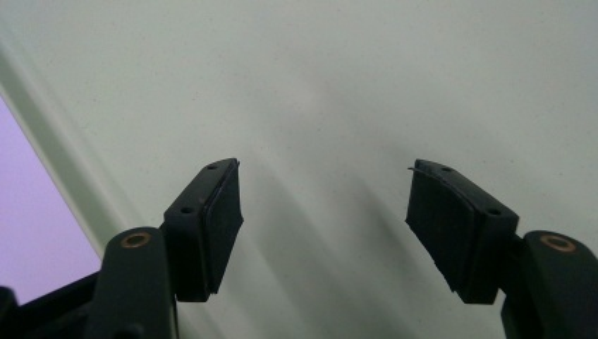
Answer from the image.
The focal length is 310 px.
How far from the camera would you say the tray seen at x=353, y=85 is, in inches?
5.7
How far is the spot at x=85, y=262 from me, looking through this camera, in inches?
5.0
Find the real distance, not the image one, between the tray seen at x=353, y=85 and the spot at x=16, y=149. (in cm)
16.4
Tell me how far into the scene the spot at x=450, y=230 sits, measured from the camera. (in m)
0.078
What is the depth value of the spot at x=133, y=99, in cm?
15.0
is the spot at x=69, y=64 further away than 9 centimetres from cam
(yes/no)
Yes
